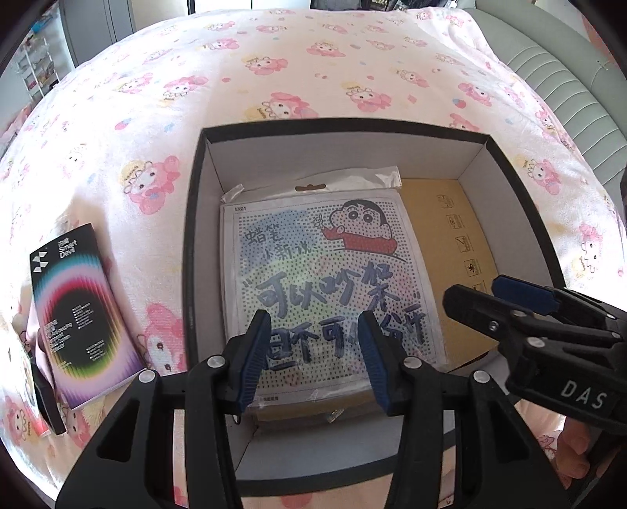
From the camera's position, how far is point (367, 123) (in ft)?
0.57

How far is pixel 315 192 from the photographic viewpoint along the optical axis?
216mm

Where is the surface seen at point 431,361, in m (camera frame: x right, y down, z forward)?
(0.097, 0.086, 0.165)

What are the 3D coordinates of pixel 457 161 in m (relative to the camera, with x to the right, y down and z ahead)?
(0.171, -0.111, 0.230)

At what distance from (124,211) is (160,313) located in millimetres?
130

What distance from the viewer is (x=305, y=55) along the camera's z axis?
14.74 inches

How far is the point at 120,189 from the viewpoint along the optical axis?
220mm

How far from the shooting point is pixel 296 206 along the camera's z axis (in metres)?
0.21

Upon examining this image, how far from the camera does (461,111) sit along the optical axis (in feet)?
1.14

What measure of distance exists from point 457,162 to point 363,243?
0.17 metres

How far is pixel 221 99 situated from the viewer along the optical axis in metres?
0.29

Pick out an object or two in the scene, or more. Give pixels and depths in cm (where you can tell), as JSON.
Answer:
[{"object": "pink cartoon-print bedsheet", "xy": [274, 71], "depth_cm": 33.8}, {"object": "grey padded headboard", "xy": [568, 78]}, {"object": "black box", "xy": [345, 125], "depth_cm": 17.4}, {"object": "colourful Smart Devil package", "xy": [78, 313]}, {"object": "bagged cartoon-print sheet", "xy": [314, 266], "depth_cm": 18.7}]

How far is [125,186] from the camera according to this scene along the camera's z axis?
222 millimetres

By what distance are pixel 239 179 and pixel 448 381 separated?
0.705 feet

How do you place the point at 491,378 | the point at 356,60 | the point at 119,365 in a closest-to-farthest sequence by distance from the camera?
the point at 491,378, the point at 119,365, the point at 356,60

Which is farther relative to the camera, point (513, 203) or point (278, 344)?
point (513, 203)

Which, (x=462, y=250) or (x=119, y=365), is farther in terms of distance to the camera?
(x=462, y=250)

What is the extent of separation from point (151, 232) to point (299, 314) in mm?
177
